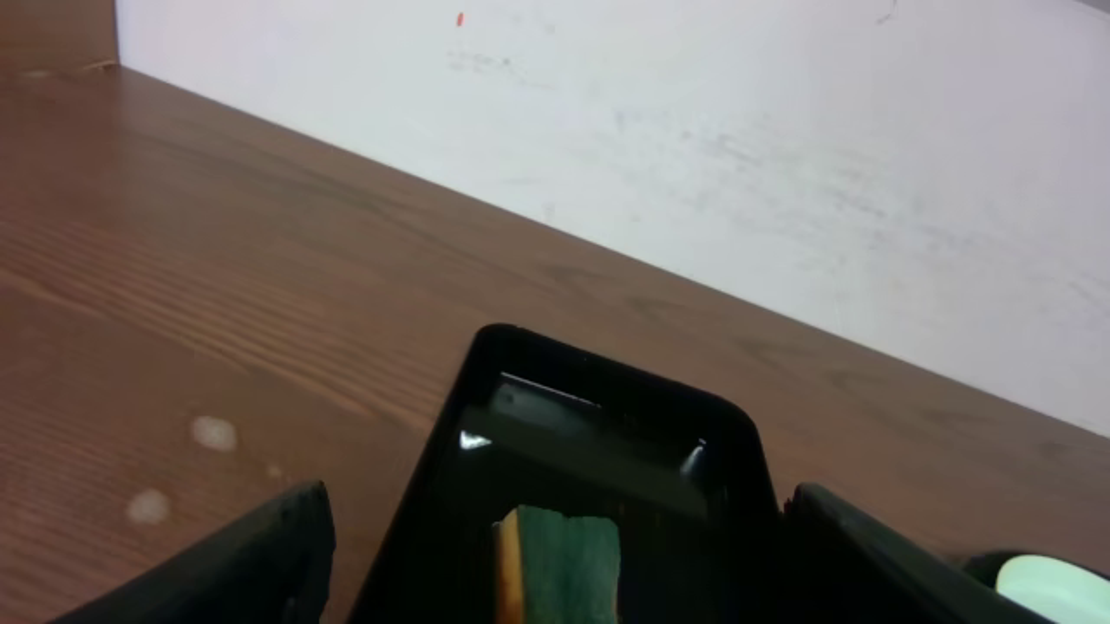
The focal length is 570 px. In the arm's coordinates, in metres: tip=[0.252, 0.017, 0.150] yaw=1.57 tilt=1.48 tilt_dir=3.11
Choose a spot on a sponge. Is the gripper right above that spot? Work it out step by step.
Sponge: at (559, 564)
Going straight down, the gripper lands: below the picture
Error right in the picture: about 0.047 m
Error up in the picture: about 0.086 m
Picture right, in the arm's axes = (cos(yaw), sin(yaw)) = (cos(1.57), sin(1.57)) = (0.001, 1.000)
Picture up, in the arm's axes = (-sin(yaw), cos(yaw)) = (-1.000, 0.001)
Move = error right * picture right + error up * picture up = 0.047 * (0.001, 1.000) + 0.086 * (-1.000, 0.001) = (-0.086, 0.047) m
Goal = tip + move = (0.252, 0.017) + (-0.086, 0.047) = (0.166, 0.064) m
Distance to move = sqrt((-0.086)^2 + 0.047^2) = 0.098 m
Lined up (within 0.02 m)? 0.098 >= 0.02, so no
